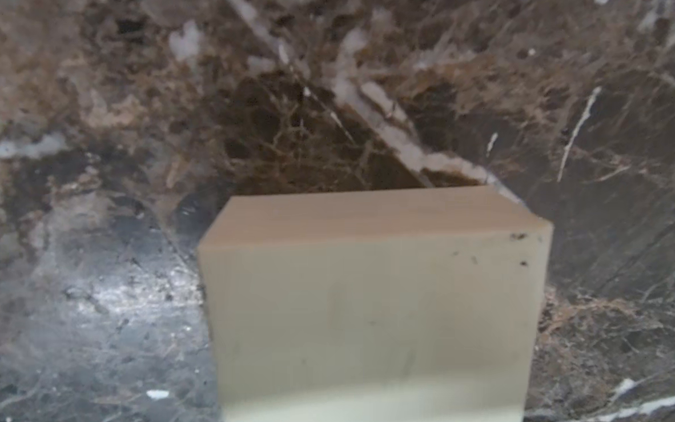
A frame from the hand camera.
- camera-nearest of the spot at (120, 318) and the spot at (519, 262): The spot at (519, 262)
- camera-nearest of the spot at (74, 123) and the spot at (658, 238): The spot at (74, 123)
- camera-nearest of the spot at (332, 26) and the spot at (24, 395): The spot at (332, 26)
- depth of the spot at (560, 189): 120 mm
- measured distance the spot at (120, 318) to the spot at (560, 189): 146 mm
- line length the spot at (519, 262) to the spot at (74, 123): 118 mm
